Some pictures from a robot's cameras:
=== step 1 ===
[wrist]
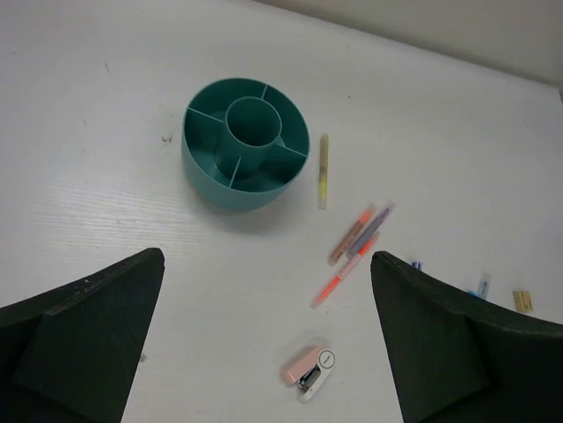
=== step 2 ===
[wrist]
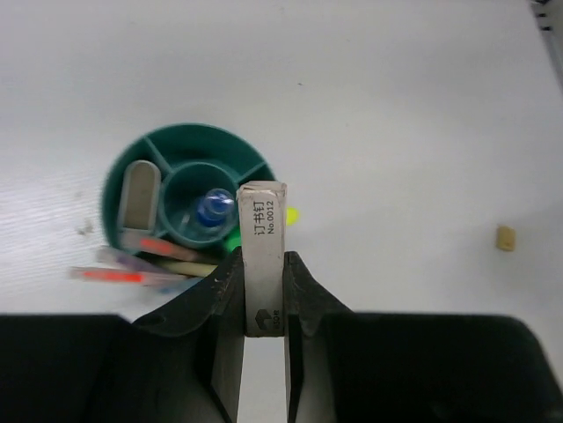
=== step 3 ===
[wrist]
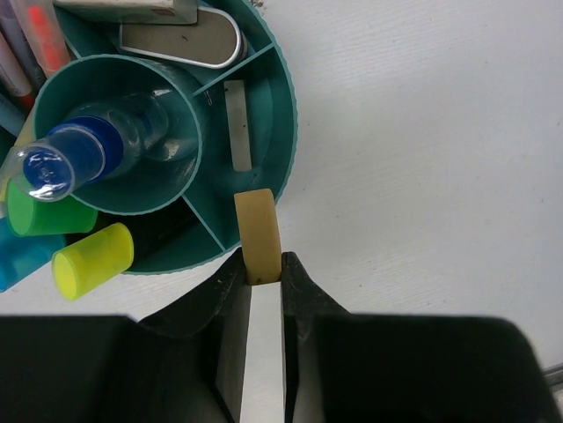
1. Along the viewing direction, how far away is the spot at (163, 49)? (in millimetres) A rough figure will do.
172mm
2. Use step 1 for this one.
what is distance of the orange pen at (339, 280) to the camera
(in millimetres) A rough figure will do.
475mm
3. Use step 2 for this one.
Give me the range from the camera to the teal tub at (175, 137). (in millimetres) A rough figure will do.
300mm
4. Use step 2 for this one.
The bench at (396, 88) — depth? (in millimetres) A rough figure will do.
500mm
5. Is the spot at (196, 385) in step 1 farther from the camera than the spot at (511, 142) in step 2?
No
